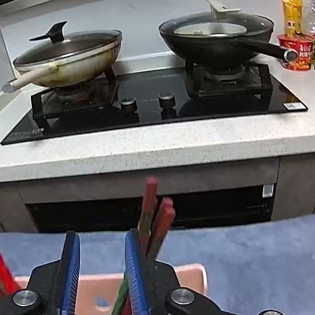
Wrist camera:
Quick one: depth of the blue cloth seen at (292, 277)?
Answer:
Approximately 353 mm
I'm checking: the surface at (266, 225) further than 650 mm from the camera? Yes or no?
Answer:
No
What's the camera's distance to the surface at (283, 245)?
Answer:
Approximately 402 mm
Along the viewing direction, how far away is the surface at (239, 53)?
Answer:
Approximately 691 mm
